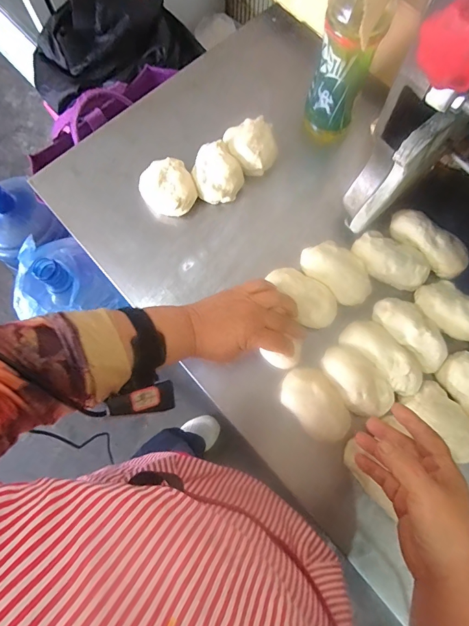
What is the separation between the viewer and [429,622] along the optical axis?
0.916 ft

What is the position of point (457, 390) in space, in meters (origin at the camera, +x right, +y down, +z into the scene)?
(0.255, 0.089, 0.458)

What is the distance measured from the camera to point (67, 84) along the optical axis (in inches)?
35.95

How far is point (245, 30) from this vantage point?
60.2 cm

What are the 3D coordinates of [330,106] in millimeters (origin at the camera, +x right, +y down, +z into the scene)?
(124, -266, 515)

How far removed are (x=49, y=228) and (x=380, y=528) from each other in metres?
0.97

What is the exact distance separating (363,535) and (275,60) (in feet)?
2.11

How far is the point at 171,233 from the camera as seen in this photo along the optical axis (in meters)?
0.54

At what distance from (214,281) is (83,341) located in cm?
21.3

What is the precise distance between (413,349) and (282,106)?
15.27 inches

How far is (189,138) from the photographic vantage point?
0.58 meters

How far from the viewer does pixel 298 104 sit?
580 mm

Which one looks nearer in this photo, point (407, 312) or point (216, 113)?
point (407, 312)

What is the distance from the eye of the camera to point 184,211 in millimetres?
523

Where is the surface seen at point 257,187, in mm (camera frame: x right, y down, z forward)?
(32, -174, 555)

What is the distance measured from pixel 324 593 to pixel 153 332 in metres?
0.27

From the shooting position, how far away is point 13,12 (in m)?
1.36

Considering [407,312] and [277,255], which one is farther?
[277,255]

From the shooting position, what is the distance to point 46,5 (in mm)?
898

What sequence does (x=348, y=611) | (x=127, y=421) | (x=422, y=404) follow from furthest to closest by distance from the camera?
(x=127, y=421) > (x=422, y=404) > (x=348, y=611)

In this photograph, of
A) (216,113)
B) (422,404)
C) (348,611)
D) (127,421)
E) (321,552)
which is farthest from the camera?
(127,421)

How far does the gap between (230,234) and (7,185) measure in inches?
32.71

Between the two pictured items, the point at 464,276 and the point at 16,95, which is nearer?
the point at 464,276
